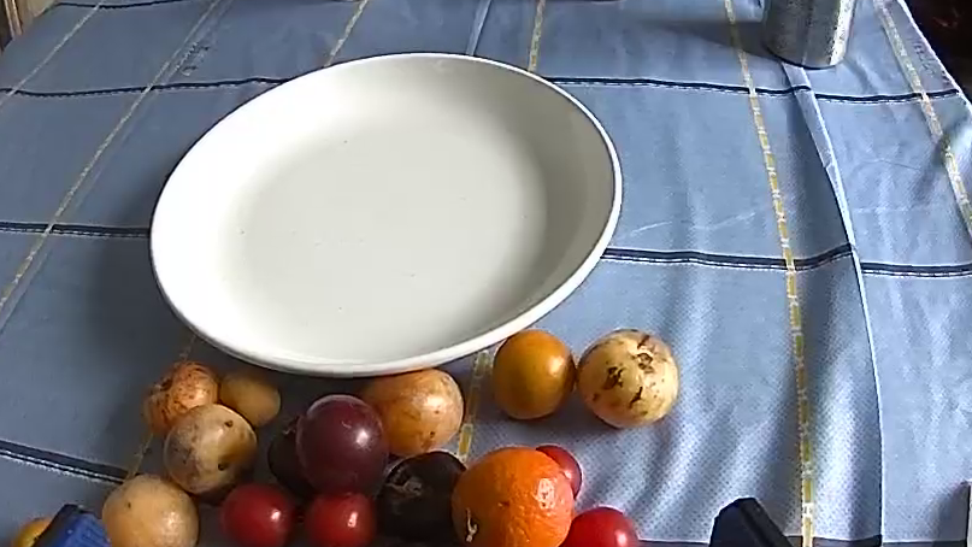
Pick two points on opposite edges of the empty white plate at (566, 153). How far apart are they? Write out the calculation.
Real size ≈ 25.4 cm
Edges: (151, 265), (621, 165)
Size in pixels = √((621 - 151)² + (265 - 165)²) = 481 px
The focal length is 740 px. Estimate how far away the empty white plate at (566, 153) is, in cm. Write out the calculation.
Depth = focal length × real size / size in pixels = 740 × 25.4 / 481 = 39.1 cm
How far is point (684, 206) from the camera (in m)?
0.401
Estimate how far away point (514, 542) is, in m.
0.253
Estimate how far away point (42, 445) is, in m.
0.357
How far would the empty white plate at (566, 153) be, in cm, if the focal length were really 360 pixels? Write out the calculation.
Depth = focal length × real size / size in pixels = 360 × 25.4 / 481 = 19.0 cm
